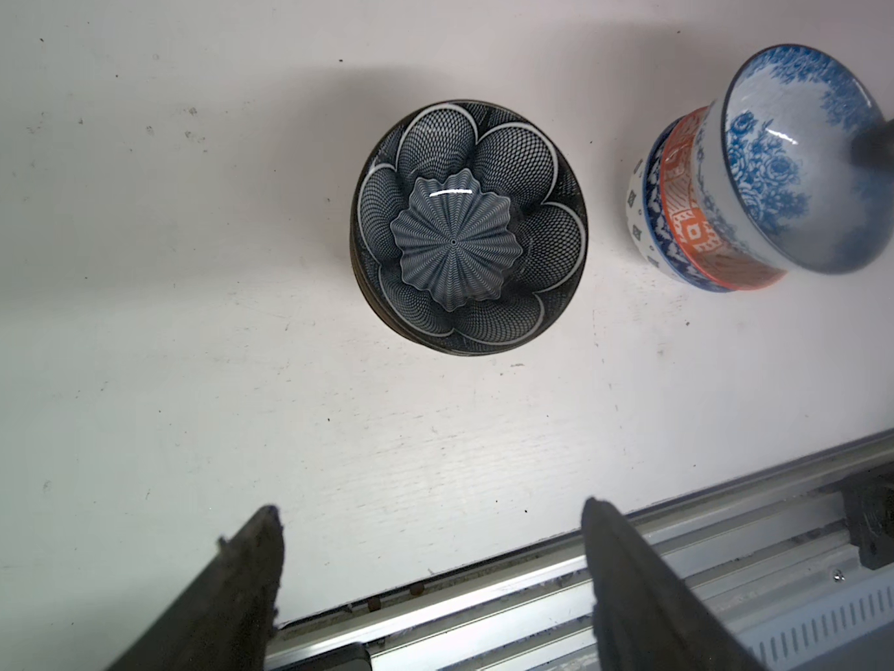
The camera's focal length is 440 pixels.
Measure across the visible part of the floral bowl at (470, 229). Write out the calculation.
Actual span ≈ 11.4 cm
Edges: (468, 100), (468, 354)
Span in pixels = 354 - 100 = 254 px
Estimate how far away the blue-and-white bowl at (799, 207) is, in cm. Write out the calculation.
Actual span ≈ 11.0 cm
Edges: (739, 249), (866, 91)
Span in pixels = √((866 - 739)² + (249 - 91)²) = 203 px
Distance from the camera = focal length × actual span / span in pixels = 440 × 11.0 / 203 = 23.8 cm
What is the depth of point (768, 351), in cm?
37.2
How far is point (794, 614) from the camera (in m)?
0.355
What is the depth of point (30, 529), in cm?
24.1
